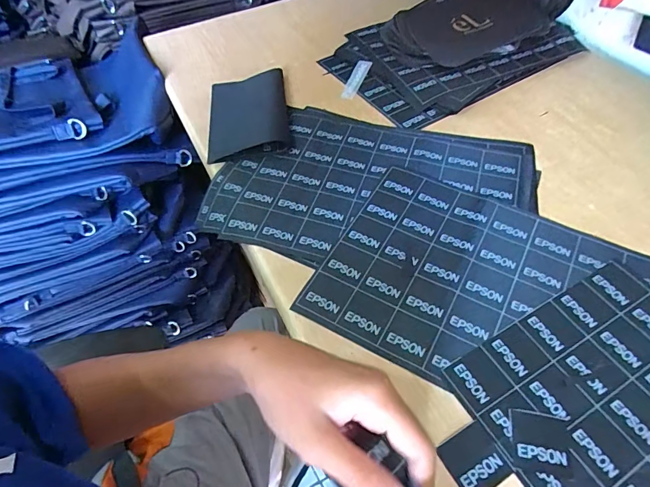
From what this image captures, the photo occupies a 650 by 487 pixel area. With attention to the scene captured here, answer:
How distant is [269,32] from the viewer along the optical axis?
672 millimetres

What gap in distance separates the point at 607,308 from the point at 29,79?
95.0 cm

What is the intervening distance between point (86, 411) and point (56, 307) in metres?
0.474

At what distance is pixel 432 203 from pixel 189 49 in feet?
1.586

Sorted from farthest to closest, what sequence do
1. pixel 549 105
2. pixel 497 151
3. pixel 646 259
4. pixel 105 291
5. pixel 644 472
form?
pixel 105 291 → pixel 549 105 → pixel 497 151 → pixel 646 259 → pixel 644 472

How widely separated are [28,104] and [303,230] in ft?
1.773

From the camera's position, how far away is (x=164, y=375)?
0.278 meters

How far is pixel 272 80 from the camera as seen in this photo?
591 millimetres

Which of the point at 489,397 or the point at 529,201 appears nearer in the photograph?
the point at 489,397

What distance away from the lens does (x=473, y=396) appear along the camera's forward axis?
1.024 ft

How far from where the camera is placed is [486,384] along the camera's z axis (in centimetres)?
31.8

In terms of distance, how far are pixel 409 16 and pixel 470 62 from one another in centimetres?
12.3

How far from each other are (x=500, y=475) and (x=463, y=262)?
0.177 meters

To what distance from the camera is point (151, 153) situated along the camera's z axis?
2.069 feet

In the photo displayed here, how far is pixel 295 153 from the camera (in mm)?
482

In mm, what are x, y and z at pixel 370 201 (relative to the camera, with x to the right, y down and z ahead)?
(49, -46, 439)

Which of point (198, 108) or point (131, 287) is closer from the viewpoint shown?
point (198, 108)

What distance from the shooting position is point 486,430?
11.69 inches

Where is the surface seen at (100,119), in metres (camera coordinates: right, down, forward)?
(-0.332, -0.184, 0.602)

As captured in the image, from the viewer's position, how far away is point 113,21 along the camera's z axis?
0.839 metres

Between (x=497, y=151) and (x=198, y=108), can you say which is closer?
(x=497, y=151)

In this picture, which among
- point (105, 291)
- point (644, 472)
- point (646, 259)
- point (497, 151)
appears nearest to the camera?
point (644, 472)

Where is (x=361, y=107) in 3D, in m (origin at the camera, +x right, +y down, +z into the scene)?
(0.048, -0.180, 0.536)
